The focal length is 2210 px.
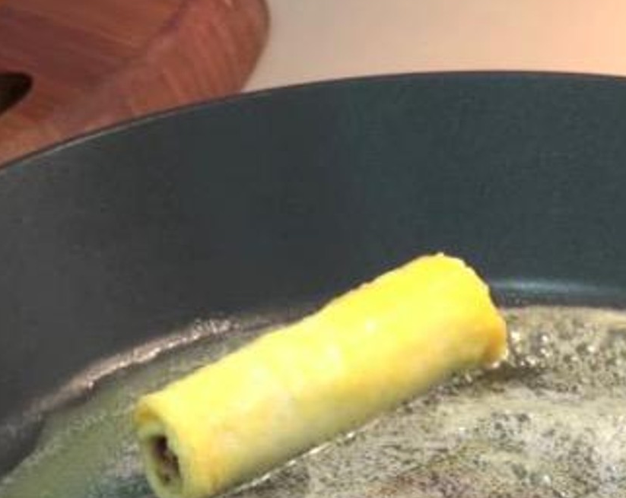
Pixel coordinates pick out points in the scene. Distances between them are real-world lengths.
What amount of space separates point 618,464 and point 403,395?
8cm

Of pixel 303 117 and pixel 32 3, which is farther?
pixel 32 3

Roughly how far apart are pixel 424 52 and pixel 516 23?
5cm

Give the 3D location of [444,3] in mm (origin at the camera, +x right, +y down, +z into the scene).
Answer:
(64, -119, 1076)

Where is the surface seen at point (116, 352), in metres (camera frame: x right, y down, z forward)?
(-0.07, 0.04, 0.83)

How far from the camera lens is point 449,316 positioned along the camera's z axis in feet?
2.54

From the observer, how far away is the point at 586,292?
0.84m

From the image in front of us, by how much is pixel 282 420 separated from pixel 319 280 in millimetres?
120

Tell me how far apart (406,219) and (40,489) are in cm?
19

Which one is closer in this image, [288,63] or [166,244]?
[166,244]

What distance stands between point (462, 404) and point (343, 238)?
103 millimetres

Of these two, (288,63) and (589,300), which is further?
(288,63)

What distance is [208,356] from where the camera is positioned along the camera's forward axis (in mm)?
821

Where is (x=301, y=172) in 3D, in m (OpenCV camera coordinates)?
(0.00, -0.03, 0.85)

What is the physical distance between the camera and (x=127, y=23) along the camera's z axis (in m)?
0.99

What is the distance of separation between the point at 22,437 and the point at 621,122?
0.25 m

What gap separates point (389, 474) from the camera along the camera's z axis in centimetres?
74

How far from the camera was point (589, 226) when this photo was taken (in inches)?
33.4

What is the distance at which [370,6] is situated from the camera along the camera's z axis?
108cm

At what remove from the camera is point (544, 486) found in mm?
727

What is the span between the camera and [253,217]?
0.85 meters
